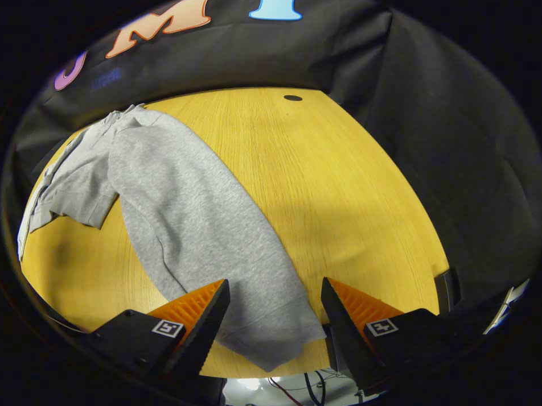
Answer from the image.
the yellow wooden table at column 356, row 191 / the grey sweatshirt at column 185, row 219 distance: 226 millimeters
the yellow wooden table at column 356, row 191 depth beyond the grey sweatshirt at column 185, row 219: 53 millimeters
camera-nearest of the spot at pixel column 207, row 194 and the spot at pixel column 303, row 328: the spot at pixel column 303, row 328
shallower of the spot at pixel column 325, row 226 and the spot at pixel column 249, row 305: the spot at pixel column 249, row 305
point-to-point distance the spot at pixel column 249, row 305–the spot at pixel column 151, row 231: 136 millimeters
